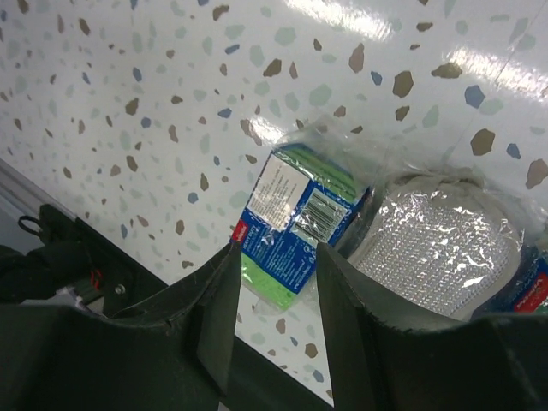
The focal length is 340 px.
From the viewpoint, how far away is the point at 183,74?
337 mm

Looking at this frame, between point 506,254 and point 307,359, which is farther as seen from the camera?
point 307,359

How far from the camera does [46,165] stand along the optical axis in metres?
0.488

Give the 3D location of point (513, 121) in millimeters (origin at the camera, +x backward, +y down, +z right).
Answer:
(-228, -61, 160)

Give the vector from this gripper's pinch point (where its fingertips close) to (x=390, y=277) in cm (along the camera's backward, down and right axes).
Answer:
(-8.8, 3.0, 7.9)

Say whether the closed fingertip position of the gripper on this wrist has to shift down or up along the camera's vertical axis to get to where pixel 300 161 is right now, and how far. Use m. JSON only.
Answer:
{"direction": "up", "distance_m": 0.053}

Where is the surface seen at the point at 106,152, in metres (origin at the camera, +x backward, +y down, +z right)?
(-0.420, -0.073, -0.219)

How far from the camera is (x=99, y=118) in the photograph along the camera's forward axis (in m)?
0.410

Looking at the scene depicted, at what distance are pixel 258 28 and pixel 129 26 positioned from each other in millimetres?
156

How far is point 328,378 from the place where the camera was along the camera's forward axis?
14.20 inches

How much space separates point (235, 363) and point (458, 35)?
401 millimetres

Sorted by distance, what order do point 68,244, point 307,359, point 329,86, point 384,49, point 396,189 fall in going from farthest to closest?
point 68,244
point 307,359
point 329,86
point 384,49
point 396,189

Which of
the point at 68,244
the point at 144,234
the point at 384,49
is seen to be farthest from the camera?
the point at 68,244

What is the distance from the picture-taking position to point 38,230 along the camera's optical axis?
51.9 cm

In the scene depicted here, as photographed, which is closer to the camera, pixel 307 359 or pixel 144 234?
pixel 307 359

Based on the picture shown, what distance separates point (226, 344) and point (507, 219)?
0.597ft

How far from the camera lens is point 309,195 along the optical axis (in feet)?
0.795

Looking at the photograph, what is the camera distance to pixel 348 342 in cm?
7.8

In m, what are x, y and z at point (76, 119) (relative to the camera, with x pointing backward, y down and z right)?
(-0.430, -0.118, -0.263)

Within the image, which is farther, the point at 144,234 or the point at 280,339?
the point at 144,234

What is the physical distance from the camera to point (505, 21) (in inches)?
8.50

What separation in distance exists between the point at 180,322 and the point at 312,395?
0.368 m

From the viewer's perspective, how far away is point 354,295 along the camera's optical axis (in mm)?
86

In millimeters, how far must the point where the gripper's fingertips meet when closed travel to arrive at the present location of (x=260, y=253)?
128

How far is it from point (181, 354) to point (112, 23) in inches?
16.13

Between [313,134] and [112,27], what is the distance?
0.258 metres

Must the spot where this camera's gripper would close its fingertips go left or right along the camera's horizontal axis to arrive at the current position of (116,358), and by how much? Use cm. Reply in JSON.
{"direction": "left", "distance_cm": 2.1}
